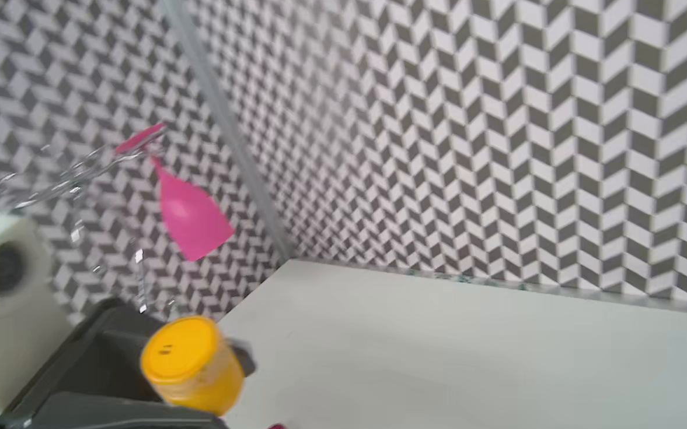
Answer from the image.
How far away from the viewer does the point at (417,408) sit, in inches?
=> Maybe 16.7 in.
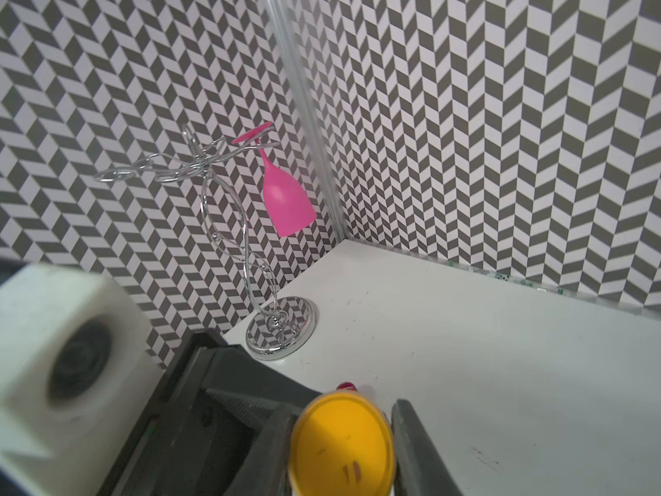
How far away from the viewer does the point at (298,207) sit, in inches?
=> Maybe 19.8 in.
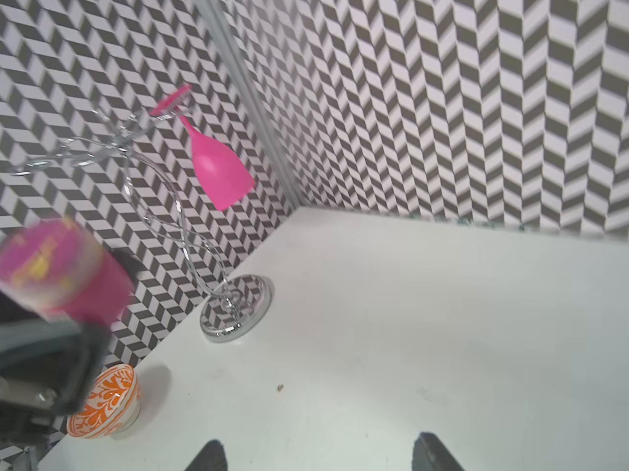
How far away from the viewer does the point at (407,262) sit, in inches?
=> Maybe 21.5 in.
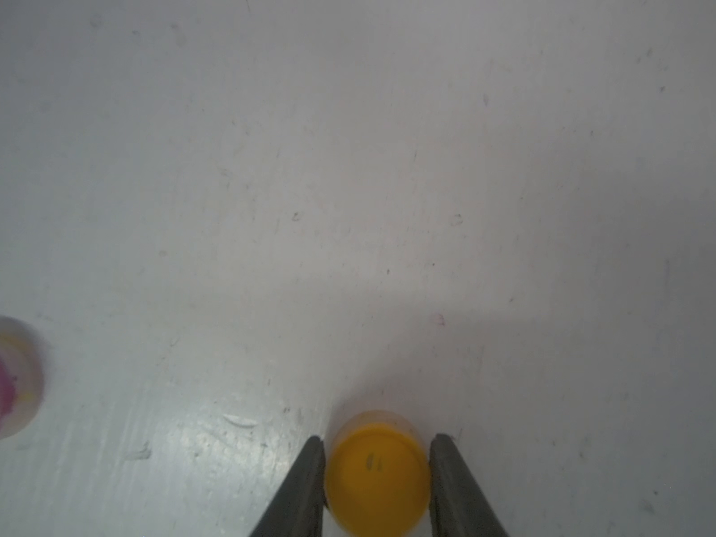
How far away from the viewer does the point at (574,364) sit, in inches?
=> Maybe 4.0 in.
